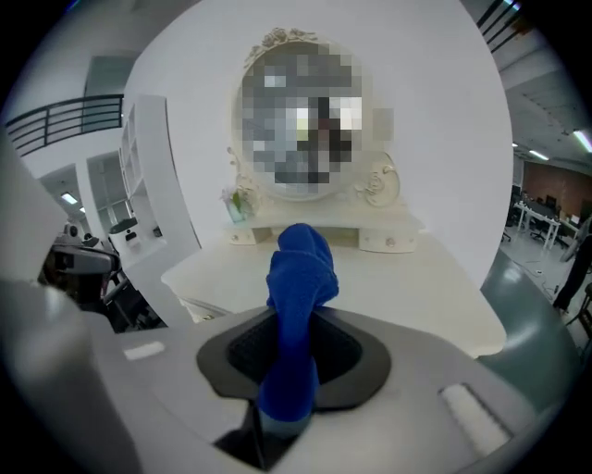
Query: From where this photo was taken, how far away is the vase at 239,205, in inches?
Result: 21.7
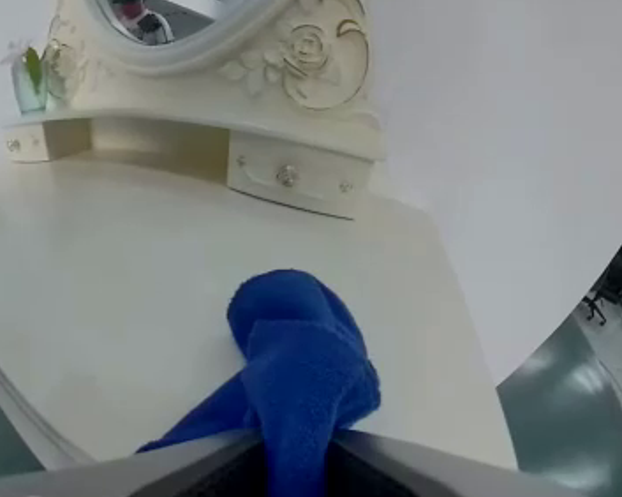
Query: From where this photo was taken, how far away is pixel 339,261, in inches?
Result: 10.1
